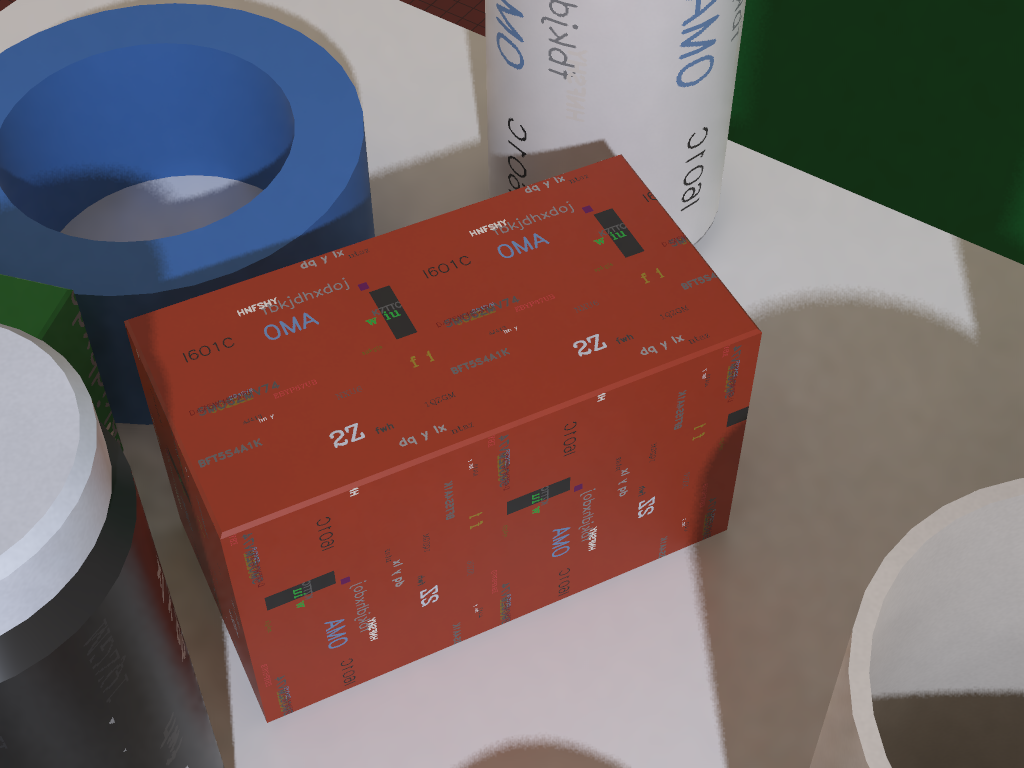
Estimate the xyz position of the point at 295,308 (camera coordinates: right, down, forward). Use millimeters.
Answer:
(-45, -16, 329)

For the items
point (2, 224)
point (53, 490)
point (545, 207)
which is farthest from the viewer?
point (2, 224)

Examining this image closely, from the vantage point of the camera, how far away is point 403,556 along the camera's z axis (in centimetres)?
32.5

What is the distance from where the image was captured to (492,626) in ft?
1.19

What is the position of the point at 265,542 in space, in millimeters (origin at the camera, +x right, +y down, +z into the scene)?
(-47, 30, 300)

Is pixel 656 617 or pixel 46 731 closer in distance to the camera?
pixel 46 731

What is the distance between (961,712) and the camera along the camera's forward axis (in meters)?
0.31

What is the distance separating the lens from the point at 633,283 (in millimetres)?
334

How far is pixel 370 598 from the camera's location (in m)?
0.33

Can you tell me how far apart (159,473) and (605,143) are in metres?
0.14

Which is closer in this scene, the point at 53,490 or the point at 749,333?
the point at 53,490

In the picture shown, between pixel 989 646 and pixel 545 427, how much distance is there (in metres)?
0.09

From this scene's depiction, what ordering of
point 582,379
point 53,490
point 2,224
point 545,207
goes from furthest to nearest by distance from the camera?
point 2,224, point 545,207, point 582,379, point 53,490

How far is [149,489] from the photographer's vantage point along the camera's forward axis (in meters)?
0.39

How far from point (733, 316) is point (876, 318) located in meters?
0.11

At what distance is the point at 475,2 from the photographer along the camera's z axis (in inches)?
80.98

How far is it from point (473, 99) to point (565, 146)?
9.3 cm

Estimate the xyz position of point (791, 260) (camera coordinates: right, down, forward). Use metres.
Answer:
(0.078, -0.034, 0.440)

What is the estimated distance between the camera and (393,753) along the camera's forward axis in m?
0.34

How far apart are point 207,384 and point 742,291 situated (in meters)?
0.17

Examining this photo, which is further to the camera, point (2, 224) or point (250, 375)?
point (2, 224)

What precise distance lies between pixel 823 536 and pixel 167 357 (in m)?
0.16

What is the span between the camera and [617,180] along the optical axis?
354 millimetres
